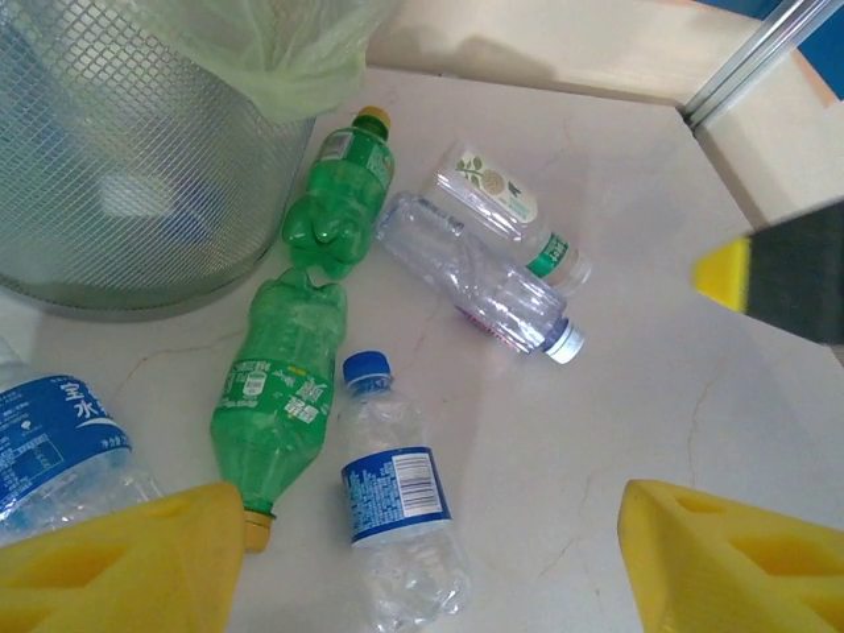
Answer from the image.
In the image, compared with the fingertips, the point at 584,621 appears lower.
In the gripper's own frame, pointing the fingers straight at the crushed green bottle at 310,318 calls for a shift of 2.8in left and 2.5in down.
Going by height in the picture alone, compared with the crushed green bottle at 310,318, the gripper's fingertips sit lower.
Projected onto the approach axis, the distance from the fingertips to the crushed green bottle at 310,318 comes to 8.3in.
